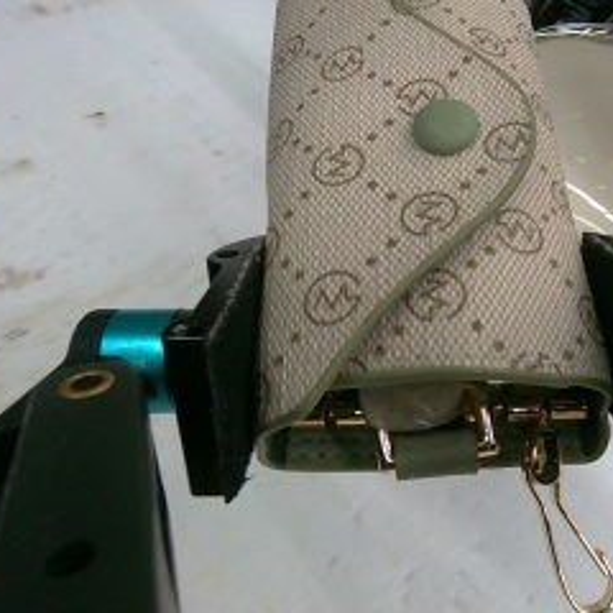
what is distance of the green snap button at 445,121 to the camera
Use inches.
It's roughly 4in from the lens.
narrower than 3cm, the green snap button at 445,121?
Yes.
